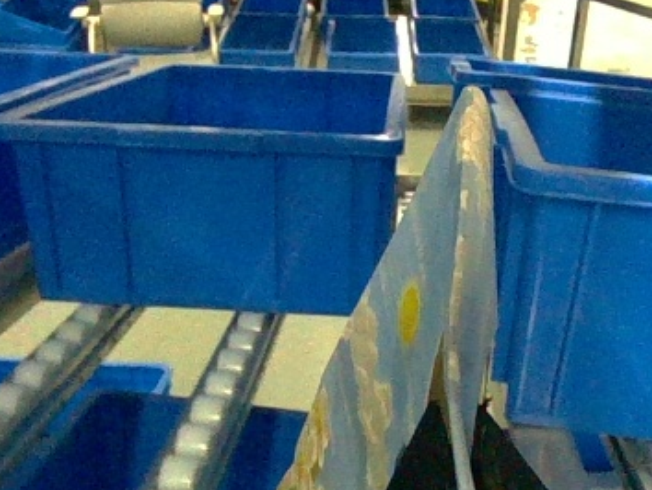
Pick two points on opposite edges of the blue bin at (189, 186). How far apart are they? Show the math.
Real size ≈ 31.3 cm
Edges: (22, 180), (392, 194)
Size in pixels = √((392 - 22)² + (194 - 180)²) = 370 px
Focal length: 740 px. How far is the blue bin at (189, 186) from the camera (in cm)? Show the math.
Distance from the camera = focal length × real size / size in pixels = 740 × 31.3 / 370 = 62.6 cm
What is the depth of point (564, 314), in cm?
43.3
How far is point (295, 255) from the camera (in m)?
0.646
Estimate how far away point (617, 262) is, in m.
0.419
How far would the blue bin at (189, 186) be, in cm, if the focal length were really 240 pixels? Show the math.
Distance from the camera = focal length × real size / size in pixels = 240 × 31.3 / 370 = 20.3 cm
